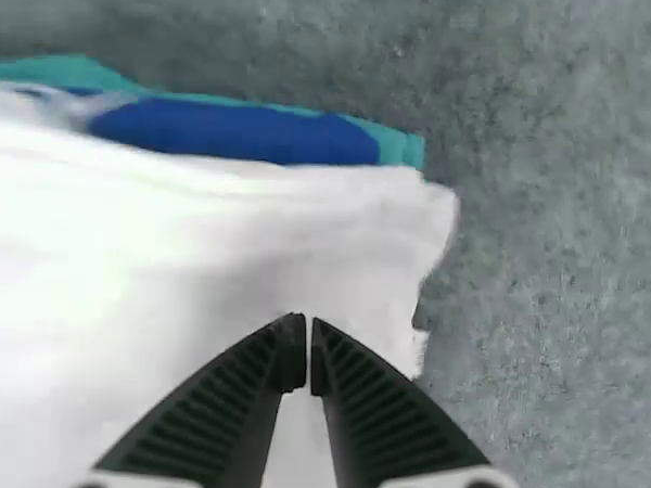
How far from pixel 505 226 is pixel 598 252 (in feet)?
0.152

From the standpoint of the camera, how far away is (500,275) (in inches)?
7.66

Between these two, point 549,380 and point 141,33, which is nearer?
point 141,33

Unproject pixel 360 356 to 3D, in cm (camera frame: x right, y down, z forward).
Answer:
(0.8, 2.6, 11.4)

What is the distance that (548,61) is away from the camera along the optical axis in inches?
7.38

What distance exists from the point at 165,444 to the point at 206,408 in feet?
0.038

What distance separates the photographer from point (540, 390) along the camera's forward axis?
206 mm

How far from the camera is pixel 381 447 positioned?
86mm

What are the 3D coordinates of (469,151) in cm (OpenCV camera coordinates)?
(5.5, -3.5, 18.5)

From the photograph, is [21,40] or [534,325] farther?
[534,325]

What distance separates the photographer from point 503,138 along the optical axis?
0.615ft

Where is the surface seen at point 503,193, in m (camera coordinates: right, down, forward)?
(0.070, -0.020, 0.190)

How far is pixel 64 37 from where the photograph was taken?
0.151m

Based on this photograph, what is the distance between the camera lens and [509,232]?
0.193 metres

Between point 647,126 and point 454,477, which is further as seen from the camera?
point 647,126

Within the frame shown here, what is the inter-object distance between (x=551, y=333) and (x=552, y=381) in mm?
21

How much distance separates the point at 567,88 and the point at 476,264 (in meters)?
0.078

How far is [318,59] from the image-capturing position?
0.168 meters

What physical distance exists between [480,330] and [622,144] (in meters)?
0.097

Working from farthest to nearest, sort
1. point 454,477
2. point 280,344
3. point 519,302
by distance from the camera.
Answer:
point 519,302, point 280,344, point 454,477

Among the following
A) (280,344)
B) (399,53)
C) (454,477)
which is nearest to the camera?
(454,477)

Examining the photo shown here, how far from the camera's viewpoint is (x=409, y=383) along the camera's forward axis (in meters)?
0.102

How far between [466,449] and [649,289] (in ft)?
0.575
